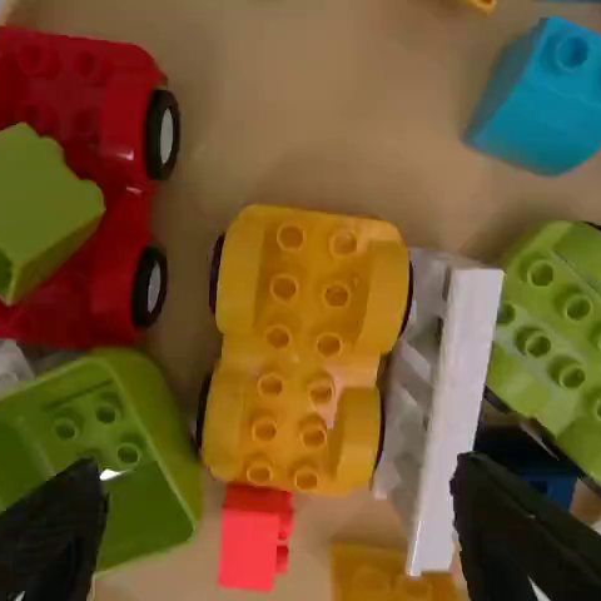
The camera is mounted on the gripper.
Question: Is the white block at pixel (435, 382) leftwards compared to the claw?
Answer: no

